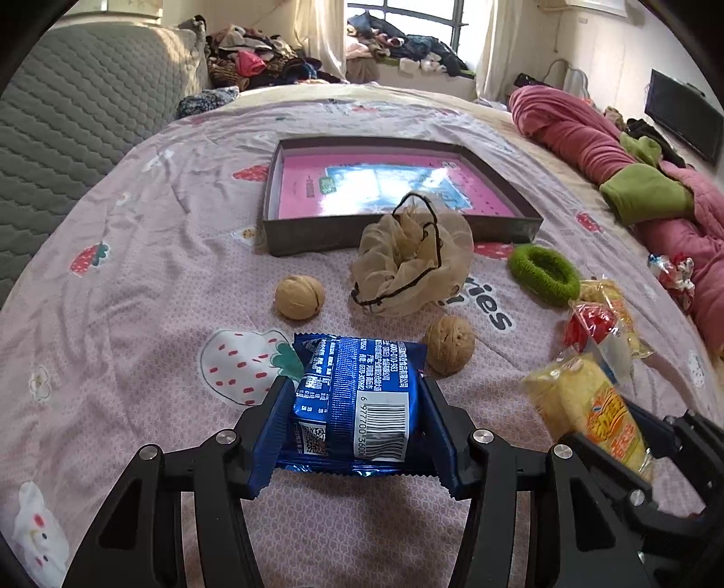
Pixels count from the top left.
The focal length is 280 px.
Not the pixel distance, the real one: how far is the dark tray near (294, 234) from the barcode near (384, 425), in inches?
7.1
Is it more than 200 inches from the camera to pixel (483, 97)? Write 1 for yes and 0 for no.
0
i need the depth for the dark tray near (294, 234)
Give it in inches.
9.1
